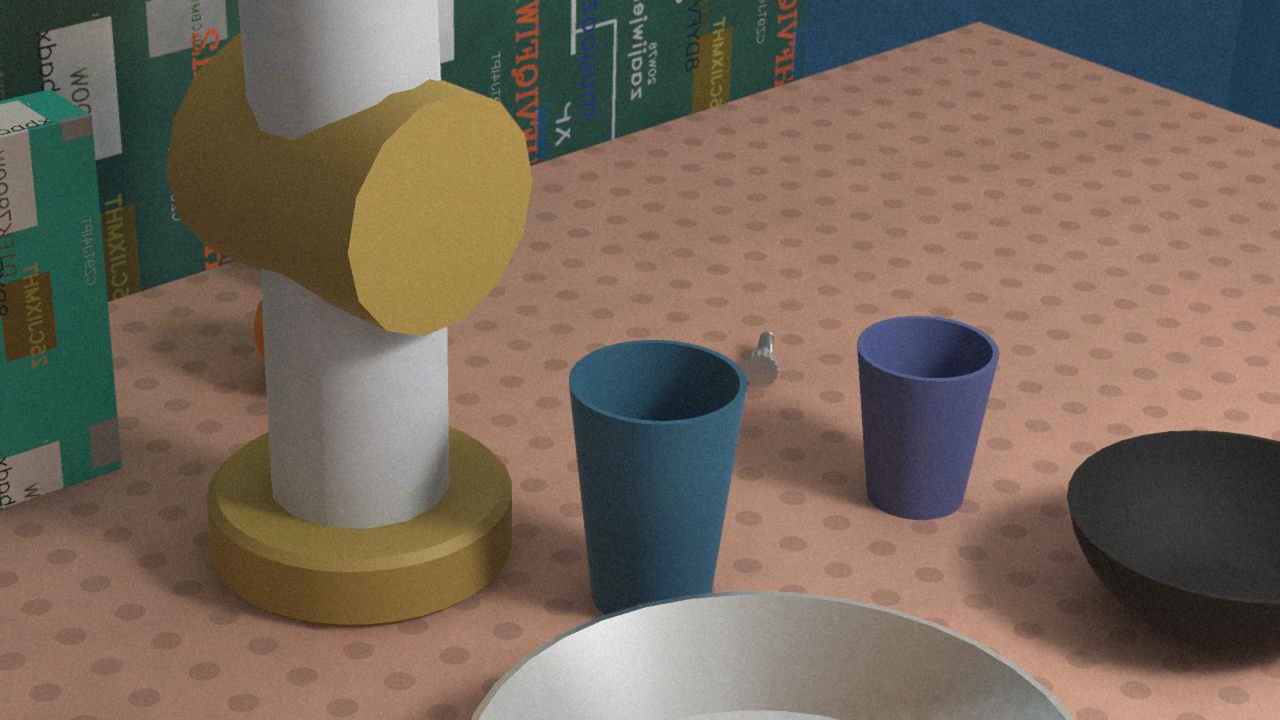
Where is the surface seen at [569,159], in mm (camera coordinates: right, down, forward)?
(-44, -125, 1526)

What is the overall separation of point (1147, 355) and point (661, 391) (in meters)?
0.349

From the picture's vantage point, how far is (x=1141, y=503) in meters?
1.127

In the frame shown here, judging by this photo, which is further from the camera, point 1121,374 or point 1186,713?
point 1121,374

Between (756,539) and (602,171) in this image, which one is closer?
(756,539)

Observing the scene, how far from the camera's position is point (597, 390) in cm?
106.7

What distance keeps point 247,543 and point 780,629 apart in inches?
9.28

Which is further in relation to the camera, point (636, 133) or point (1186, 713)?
point (636, 133)

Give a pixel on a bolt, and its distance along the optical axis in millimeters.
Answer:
(762, 363), 1260 millimeters

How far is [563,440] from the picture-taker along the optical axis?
3.978 ft

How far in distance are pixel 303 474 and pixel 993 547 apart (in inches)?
12.62

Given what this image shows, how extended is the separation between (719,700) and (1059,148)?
66.2cm

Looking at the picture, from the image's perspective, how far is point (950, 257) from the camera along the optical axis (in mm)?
1413

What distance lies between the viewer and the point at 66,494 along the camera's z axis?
1155 mm

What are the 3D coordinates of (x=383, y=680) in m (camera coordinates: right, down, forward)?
(-0.108, 0.135, 1.029)

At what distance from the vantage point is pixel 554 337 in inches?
51.61

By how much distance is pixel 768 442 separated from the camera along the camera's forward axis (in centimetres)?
121.6

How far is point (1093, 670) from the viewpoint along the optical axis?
1048mm
